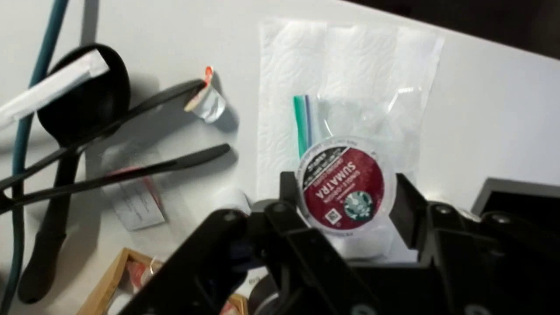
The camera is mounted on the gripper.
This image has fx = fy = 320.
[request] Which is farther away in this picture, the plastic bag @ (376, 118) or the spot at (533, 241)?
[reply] the plastic bag @ (376, 118)
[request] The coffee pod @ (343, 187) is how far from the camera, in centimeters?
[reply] approx. 15.1 cm
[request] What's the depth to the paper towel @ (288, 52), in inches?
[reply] approx. 12.0 in
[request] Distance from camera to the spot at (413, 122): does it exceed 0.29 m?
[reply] yep
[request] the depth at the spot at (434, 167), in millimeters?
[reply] approx. 400 mm
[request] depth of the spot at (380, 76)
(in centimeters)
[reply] approx. 33.3 cm
